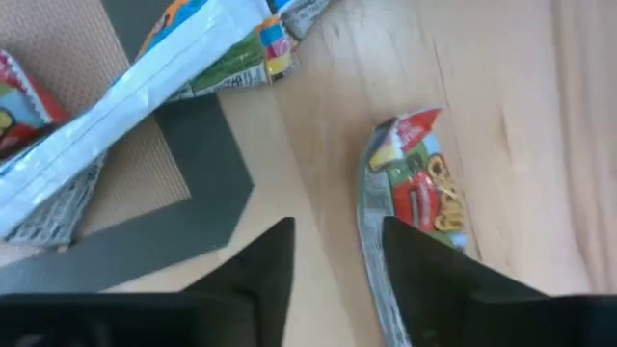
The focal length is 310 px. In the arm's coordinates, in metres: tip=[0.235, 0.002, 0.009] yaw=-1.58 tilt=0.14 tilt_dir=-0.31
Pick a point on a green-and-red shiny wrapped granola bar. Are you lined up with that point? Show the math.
Green-and-red shiny wrapped granola bar: at (416, 206)
Spot straight below the gripper: (332, 205)
Error right in the image ≈ 0.027 m
Error up in the image ≈ 0.008 m
Image right, in the arm's axes = (cos(yaw), sin(yaw)) = (cos(-1.58), sin(-1.58)) = (-0.009, -1.000)
Image up, in the arm's axes = (-sin(yaw), cos(yaw)) = (1.000, -0.009)
Move = error right · image right + error up · image up = 0.027 · (-0.009, -1.000) + 0.008 · (1.000, -0.009) = (0.008, -0.027) m
Target = tip + move = (0.235, 0.002) + (0.008, -0.027) = (0.243, -0.025) m
Distance to move = √(0.008² + (-0.027)²) = 0.028 m
Lined up (within 0.02 m)? 0.028 ≥ 0.02, so no
